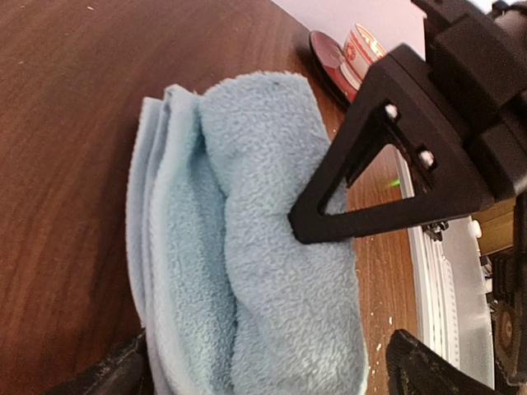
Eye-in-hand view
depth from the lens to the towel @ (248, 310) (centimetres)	11
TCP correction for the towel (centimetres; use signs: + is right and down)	[-1, +0]
